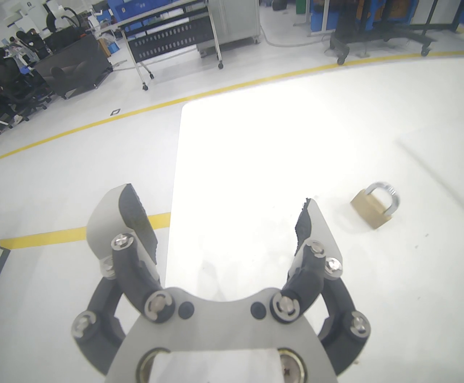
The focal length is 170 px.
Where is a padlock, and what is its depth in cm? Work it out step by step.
Pixel: (375, 209)
Opposite edges: (365, 189), (391, 218)
Apparent size = √((391 − 365)² + (218 − 189)²) = 39 px
Actual size ≈ 4.1 cm
Distance from the camera = focal length × actual size / apparent size = 170 × 4.1 / 39 = 17.9 cm
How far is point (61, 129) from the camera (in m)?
2.116
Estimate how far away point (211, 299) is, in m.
0.202
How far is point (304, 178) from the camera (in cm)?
26.7
